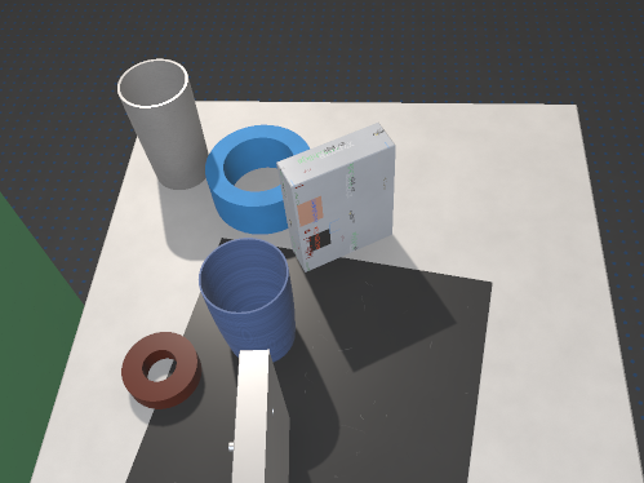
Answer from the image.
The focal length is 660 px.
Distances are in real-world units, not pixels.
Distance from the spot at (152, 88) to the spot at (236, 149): 4.2 in
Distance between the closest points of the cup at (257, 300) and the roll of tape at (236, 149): 3.3 in
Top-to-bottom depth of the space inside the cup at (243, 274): 4.0 in
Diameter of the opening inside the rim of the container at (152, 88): 2.6 in
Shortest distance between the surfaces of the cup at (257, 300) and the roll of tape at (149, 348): 1.1 in
